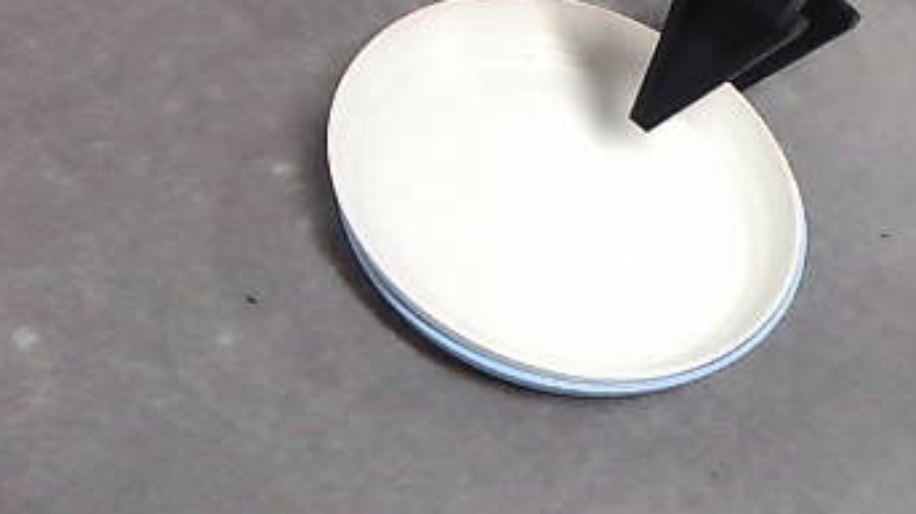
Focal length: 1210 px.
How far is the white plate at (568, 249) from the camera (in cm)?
50.1
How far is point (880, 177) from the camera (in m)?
0.59
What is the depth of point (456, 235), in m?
0.50
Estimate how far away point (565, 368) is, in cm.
46.5
